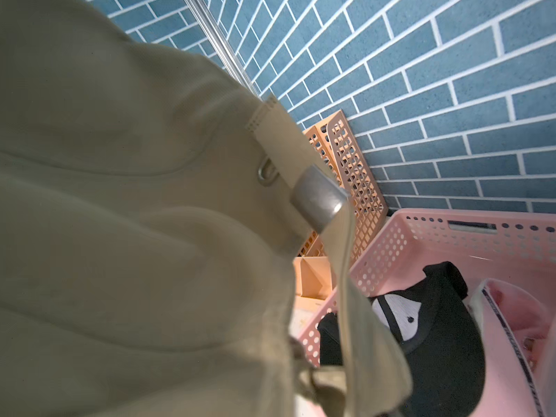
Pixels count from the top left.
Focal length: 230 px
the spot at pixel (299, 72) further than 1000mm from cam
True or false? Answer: false
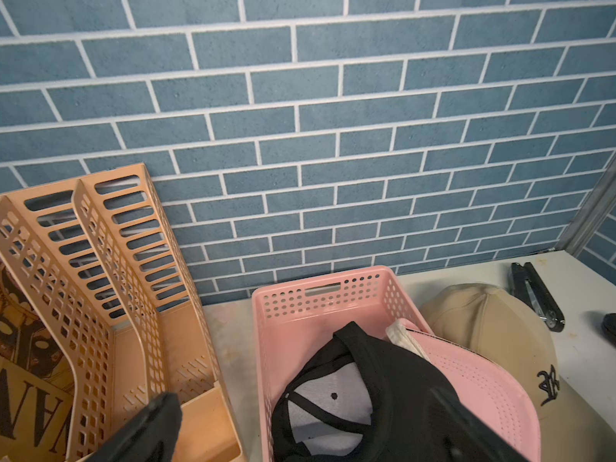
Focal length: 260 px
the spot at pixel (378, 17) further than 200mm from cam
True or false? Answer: true
